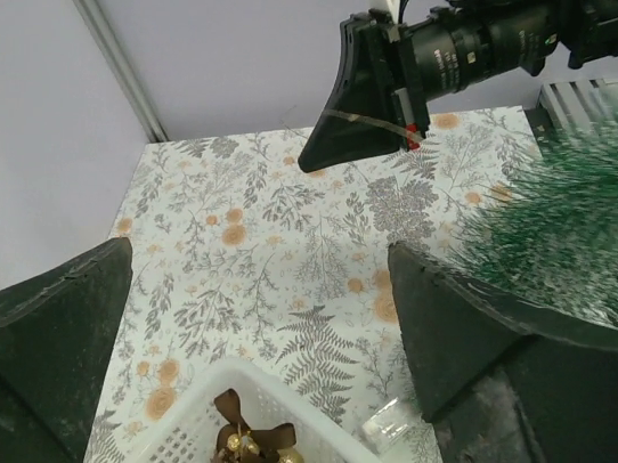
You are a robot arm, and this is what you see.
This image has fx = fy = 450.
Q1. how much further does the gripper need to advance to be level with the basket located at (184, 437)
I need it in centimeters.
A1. 1.9 cm

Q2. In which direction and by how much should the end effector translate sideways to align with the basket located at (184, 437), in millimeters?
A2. 77 mm left

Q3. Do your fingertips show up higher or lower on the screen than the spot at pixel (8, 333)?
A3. higher

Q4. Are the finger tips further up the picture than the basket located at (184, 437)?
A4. yes

